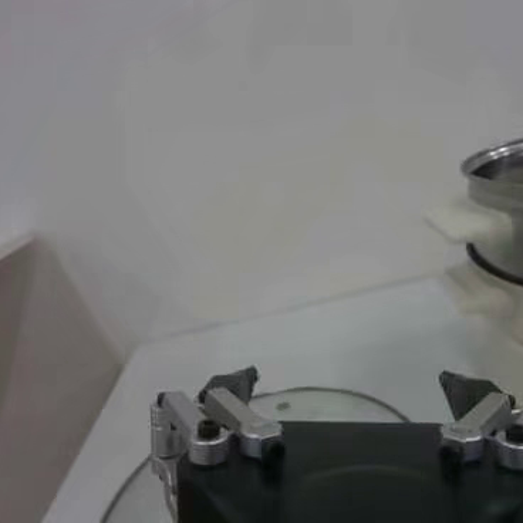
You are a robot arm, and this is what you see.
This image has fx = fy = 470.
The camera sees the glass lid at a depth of 41.9 centimeters.
